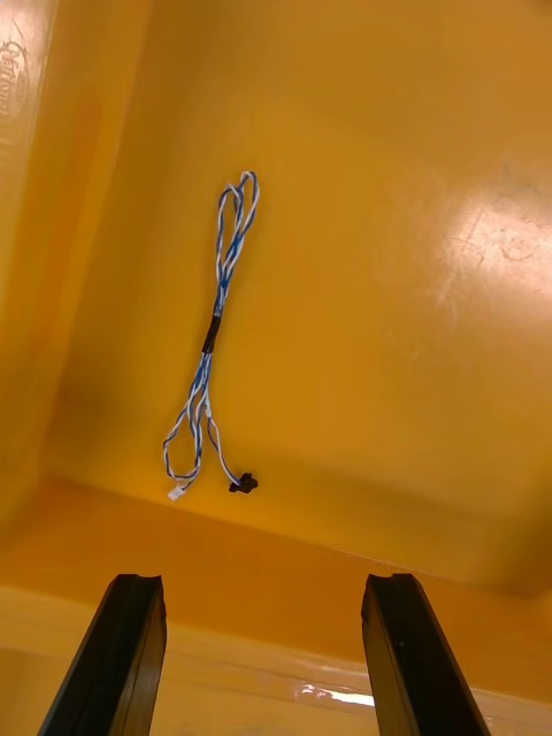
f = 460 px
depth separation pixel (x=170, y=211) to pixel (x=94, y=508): 2.9 centimetres
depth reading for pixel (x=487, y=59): 17.9 centimetres
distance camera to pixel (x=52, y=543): 19.1 centimetres
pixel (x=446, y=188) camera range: 19.4 centimetres
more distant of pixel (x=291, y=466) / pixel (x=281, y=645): pixel (x=291, y=466)
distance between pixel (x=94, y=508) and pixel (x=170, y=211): 14.3 centimetres
